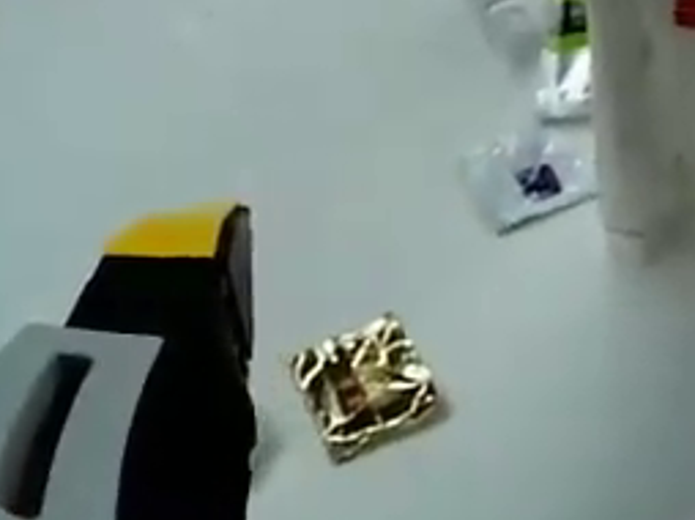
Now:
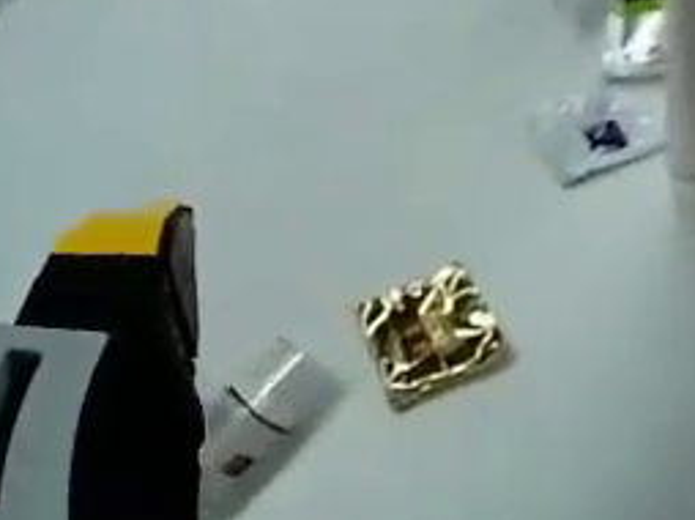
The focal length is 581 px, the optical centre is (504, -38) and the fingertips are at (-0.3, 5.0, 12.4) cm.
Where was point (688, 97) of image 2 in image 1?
[620, 150]
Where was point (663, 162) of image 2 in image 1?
[598, 213]
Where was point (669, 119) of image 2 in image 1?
[600, 169]
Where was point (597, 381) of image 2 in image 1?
[535, 434]
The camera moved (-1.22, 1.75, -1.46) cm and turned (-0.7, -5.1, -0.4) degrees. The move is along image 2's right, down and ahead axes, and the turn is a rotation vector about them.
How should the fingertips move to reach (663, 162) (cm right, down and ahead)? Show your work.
Same point in image 1: (598, 213)
Lens distortion: too large to triangulate
Depth by eye: about 29.8 cm
Right of the camera: about 8.7 cm
Down from the camera: about 11.0 cm
Offset = (right, down, depth) - fingertips = (8.7, 11.0, 29.8) - (-0.3, 5.0, 12.4) = (9.0, 6.0, 17.4) cm
Between the fingers? no
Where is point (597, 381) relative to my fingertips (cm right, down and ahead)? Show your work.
Same point in image 1: (535, 434)
Lens distortion: too large to triangulate
Depth by eye: about 20.0 cm
Right of the camera: about 4.0 cm
Down from the camera: about 18.0 cm
Offset = (right, down, depth) - fingertips = (4.0, 18.0, 20.0) - (-0.3, 5.0, 12.4) = (4.3, 13.0, 7.6) cm
Between the fingers? no
